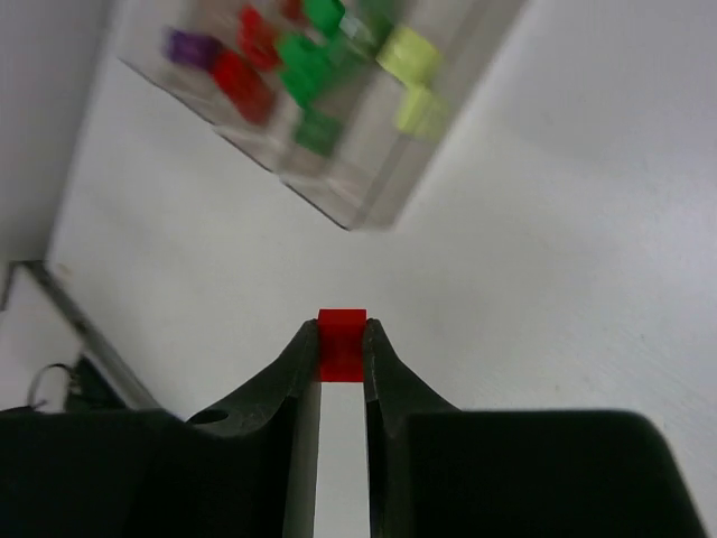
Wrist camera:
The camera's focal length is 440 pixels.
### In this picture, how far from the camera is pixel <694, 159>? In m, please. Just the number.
0.258

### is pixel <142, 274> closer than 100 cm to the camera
yes

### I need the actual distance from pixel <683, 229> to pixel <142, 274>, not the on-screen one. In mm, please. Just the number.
522

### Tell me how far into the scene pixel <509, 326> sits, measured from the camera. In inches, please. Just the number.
12.5

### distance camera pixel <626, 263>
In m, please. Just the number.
0.279

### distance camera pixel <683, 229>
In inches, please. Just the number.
10.3

